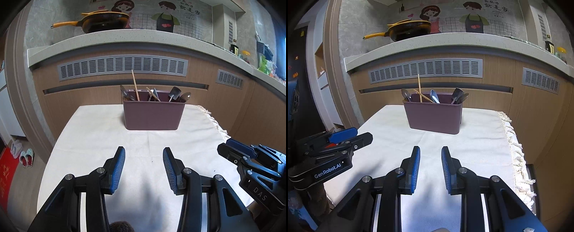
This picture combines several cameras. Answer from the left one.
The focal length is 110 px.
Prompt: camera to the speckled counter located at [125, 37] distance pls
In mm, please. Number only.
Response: 311

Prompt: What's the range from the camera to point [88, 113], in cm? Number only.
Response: 41.9

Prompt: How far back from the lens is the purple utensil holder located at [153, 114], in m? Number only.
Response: 0.319

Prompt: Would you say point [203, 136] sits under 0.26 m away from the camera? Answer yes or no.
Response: No.

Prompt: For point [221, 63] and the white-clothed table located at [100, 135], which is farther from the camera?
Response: point [221, 63]

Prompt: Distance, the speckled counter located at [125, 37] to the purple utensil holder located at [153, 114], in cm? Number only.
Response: 30.0

